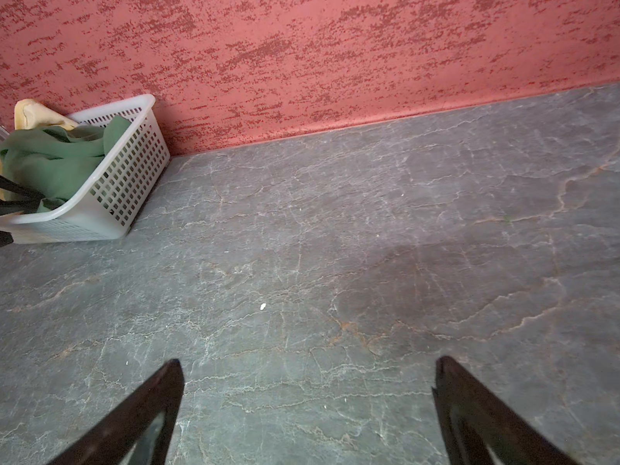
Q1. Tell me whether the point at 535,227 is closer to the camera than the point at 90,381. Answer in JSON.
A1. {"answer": true}

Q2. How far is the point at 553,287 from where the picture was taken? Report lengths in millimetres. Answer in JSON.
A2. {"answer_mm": 230}

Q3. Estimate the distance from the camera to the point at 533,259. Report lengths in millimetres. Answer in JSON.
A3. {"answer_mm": 246}

